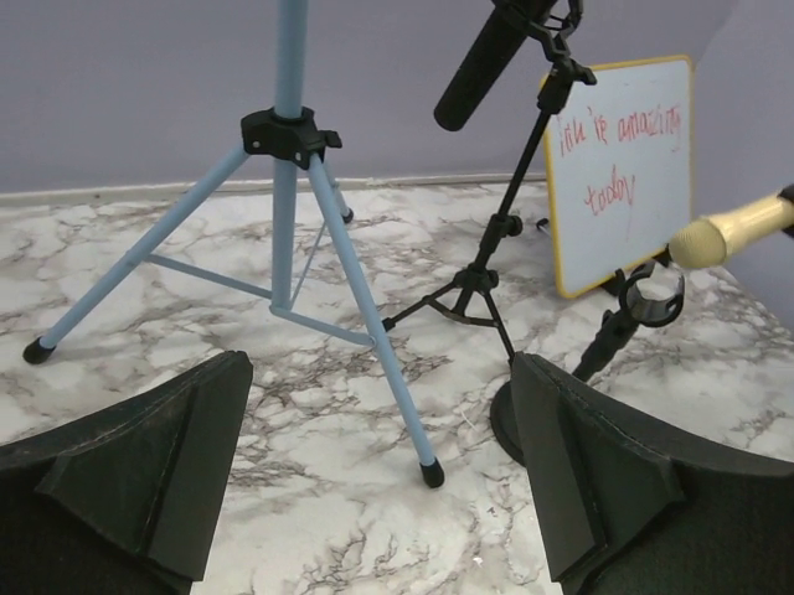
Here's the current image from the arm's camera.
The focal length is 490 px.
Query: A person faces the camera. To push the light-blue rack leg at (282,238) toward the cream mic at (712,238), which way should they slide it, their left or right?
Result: Left.
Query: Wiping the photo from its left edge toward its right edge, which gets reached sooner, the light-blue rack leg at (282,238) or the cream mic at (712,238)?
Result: The light-blue rack leg.
